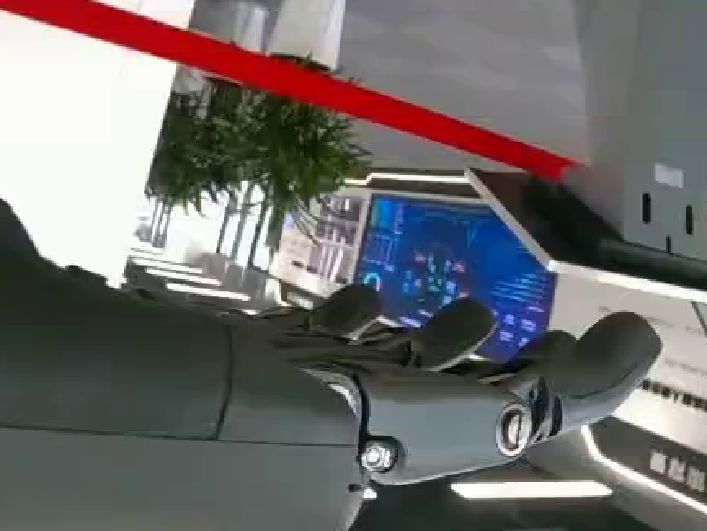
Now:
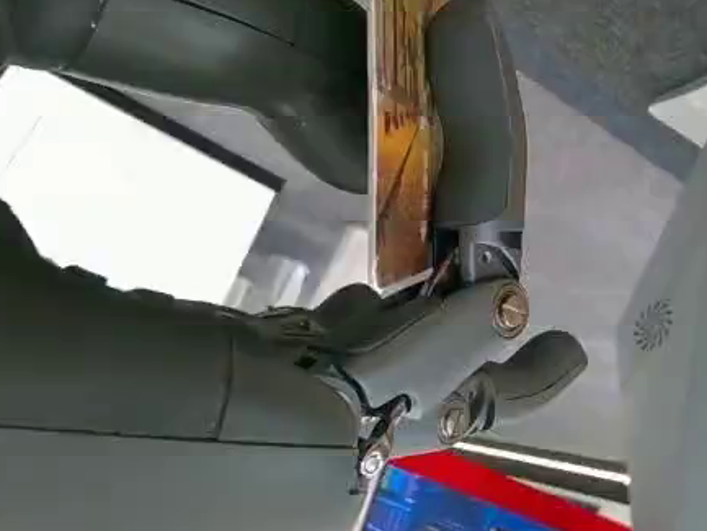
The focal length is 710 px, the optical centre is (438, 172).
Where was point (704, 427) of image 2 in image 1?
[655, 56]
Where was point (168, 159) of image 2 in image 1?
out of view
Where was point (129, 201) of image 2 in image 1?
out of view
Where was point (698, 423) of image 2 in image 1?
[649, 53]
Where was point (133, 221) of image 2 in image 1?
out of view
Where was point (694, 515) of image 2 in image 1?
[646, 131]
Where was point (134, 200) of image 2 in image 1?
out of view
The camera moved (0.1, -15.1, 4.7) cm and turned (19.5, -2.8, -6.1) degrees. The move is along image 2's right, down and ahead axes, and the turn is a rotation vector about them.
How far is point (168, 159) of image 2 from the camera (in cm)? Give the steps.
In image 1: out of view, so can't triangulate
Depth by eye ≈ 251.0 cm
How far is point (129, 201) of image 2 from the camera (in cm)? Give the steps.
In image 1: out of view, so can't triangulate
Depth by eye ≈ 241.9 cm
